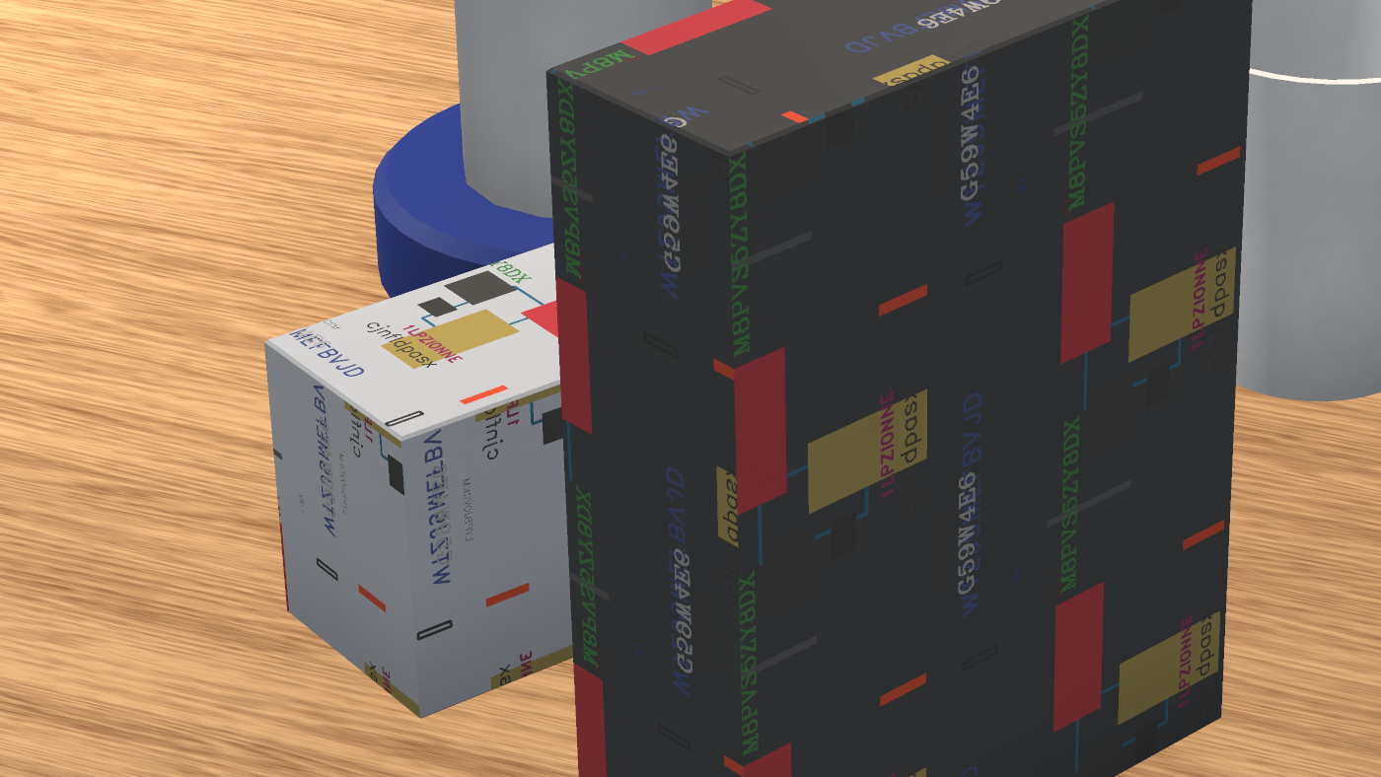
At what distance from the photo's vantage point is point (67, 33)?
141.0 cm

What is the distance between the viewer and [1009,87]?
2.890ft

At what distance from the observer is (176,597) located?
1.08 meters

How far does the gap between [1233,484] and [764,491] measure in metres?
0.28

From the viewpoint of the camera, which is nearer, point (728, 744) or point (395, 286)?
point (728, 744)

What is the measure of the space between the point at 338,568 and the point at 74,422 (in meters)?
0.16

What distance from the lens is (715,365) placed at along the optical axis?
85.9 cm

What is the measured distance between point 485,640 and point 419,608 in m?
0.03

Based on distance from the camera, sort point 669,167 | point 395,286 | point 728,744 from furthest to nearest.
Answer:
point 395,286, point 728,744, point 669,167

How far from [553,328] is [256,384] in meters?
0.17

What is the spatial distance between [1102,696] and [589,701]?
0.13 m

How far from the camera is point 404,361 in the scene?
1023mm

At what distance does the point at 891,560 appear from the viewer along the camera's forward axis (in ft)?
2.99

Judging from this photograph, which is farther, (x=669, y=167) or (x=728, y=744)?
(x=728, y=744)

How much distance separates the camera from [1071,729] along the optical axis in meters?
0.98

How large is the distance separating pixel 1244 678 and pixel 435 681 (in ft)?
0.67

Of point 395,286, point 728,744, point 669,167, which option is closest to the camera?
point 669,167

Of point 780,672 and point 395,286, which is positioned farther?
point 395,286

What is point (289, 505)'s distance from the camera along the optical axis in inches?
41.45

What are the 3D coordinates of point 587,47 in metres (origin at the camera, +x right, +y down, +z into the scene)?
(-0.029, -0.097, 1.168)

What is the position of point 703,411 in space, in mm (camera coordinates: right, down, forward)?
(3, 5, 868)

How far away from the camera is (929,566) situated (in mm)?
921

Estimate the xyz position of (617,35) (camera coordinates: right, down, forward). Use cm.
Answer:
(-2.1, -10.0, 116.9)
